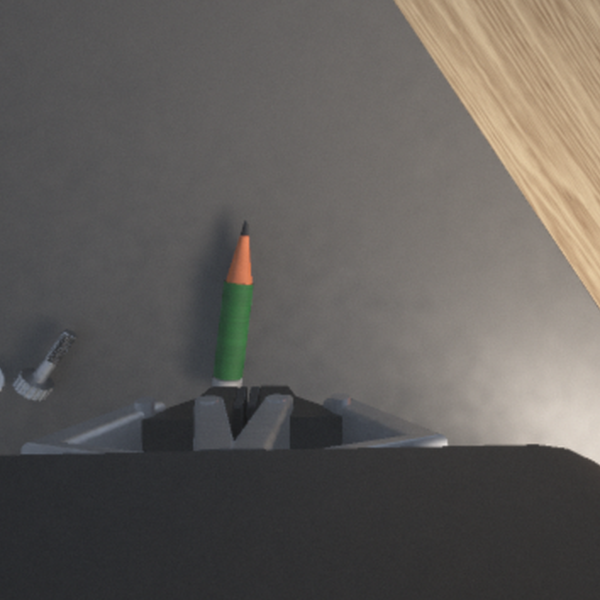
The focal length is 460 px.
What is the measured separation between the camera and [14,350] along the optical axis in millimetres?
255

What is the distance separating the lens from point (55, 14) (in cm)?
23.0

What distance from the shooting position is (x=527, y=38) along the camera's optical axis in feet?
3.120

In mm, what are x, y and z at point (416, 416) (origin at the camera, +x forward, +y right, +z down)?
(281, 68, 66)

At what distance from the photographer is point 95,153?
0.796ft

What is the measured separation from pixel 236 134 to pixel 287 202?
0.048 m

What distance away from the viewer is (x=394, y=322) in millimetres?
272

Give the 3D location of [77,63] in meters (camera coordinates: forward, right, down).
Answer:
(0.235, -0.123, -0.131)

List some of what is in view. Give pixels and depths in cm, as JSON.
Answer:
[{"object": "marker", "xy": [234, 317], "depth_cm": 24.7}, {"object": "bolt", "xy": [41, 378], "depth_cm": 24.6}]

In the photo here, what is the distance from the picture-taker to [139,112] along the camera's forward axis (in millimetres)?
241

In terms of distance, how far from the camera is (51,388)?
25.0 centimetres

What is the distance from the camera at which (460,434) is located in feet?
0.937
